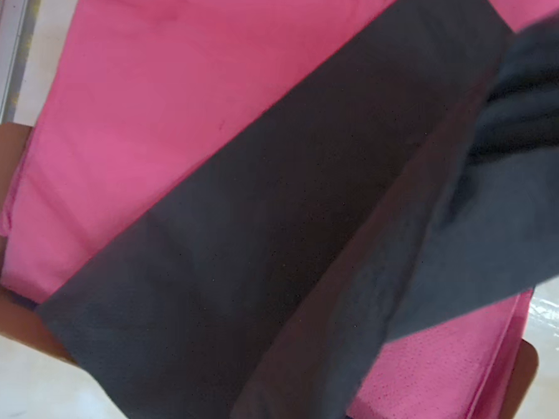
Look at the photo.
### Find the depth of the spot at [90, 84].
15.5 centimeters

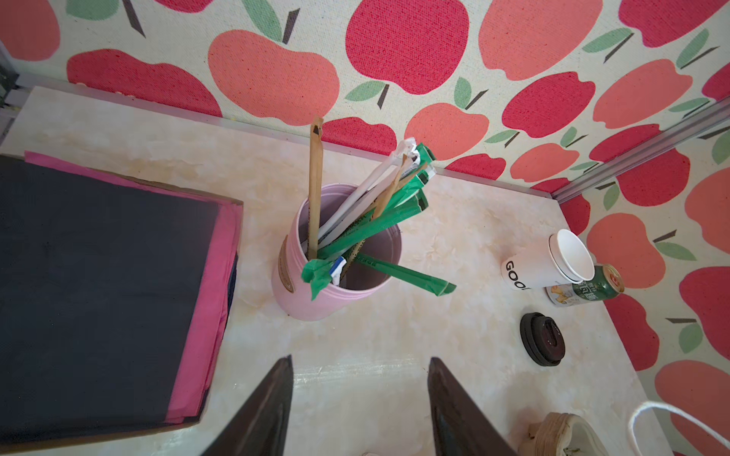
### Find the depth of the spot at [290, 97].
41.7 centimeters

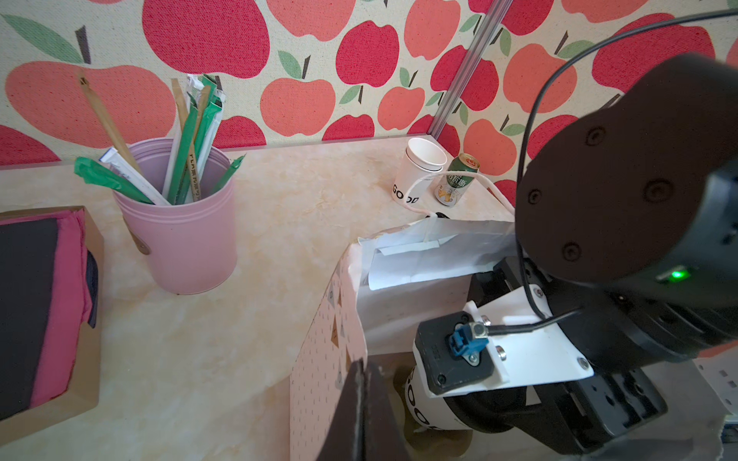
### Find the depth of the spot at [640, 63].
54.2 centimeters

